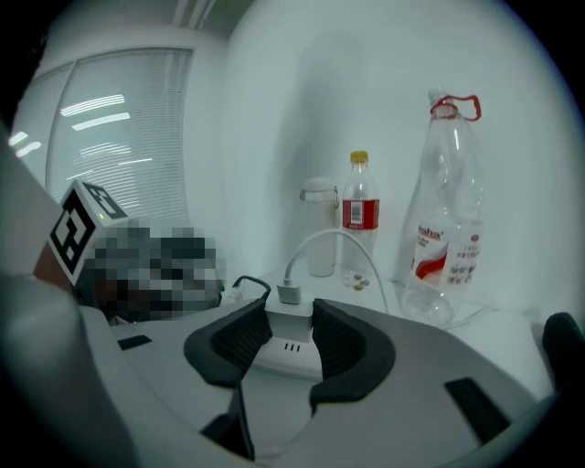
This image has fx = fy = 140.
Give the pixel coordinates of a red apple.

I don't see the red apple anywhere in the frame.

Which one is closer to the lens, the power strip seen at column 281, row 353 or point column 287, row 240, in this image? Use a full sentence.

In this photo, of the power strip seen at column 281, row 353 and point column 287, row 240, the one closer to the camera is the power strip seen at column 281, row 353.

